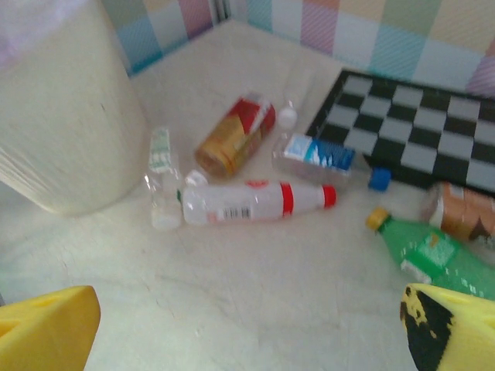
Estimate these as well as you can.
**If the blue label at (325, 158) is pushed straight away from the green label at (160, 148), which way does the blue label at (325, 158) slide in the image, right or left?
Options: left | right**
right

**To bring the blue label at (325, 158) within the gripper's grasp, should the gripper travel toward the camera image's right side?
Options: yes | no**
yes

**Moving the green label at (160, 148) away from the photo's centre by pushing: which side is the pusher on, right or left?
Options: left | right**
right

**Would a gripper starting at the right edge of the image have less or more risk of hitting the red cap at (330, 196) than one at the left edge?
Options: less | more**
more

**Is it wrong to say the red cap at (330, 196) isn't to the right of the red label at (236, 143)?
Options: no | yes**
yes

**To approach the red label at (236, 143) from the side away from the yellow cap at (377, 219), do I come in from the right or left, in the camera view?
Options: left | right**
left

